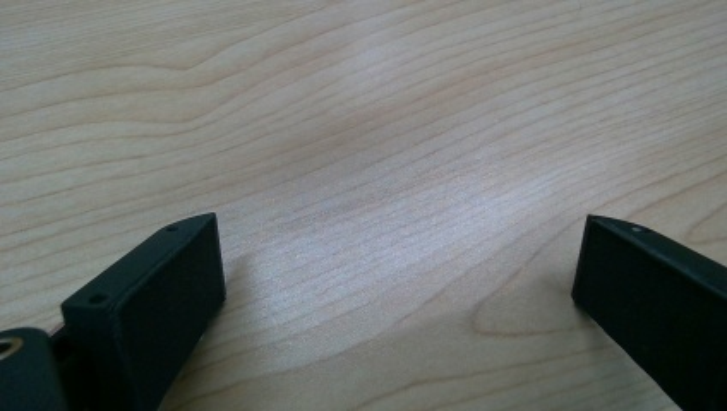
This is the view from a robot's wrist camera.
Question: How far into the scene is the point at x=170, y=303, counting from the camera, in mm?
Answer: Around 67mm.

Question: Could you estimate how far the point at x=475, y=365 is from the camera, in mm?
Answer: Somewhere near 88mm.

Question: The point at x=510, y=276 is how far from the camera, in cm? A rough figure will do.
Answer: 10cm.

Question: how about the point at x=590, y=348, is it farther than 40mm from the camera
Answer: yes

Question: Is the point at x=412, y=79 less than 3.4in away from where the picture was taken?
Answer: no

